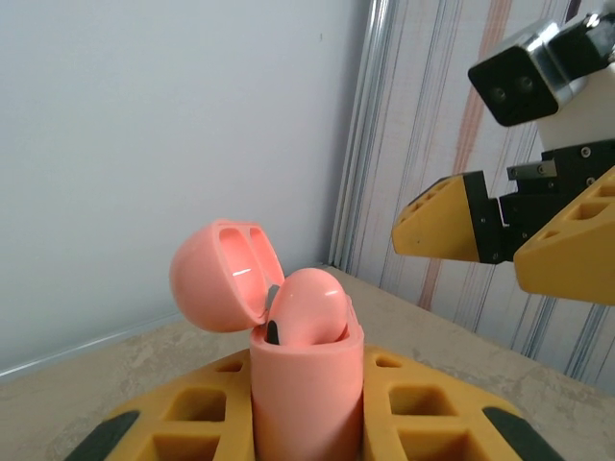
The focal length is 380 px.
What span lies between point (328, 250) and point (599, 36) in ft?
3.06

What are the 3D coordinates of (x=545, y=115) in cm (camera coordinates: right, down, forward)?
(12.4, -5.7, 18.9)

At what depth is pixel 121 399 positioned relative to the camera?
0.47 metres

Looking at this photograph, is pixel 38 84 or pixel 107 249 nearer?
pixel 38 84

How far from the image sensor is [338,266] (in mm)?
1011

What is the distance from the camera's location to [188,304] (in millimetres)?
66

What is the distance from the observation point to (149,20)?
551mm

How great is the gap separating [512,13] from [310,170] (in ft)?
1.66

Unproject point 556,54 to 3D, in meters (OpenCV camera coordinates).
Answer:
(0.119, -0.082, 0.174)

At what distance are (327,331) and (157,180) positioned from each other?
0.64 metres

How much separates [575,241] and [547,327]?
28.16 inches

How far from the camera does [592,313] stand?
65.5 centimetres

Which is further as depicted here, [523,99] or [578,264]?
[523,99]

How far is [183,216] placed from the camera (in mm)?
704

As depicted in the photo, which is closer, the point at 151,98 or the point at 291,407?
the point at 291,407

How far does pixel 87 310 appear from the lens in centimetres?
62.8

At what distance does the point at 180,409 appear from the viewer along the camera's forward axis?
0.07m

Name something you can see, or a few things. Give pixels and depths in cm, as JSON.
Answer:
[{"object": "lid", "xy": [219, 274], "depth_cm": 6.1}]
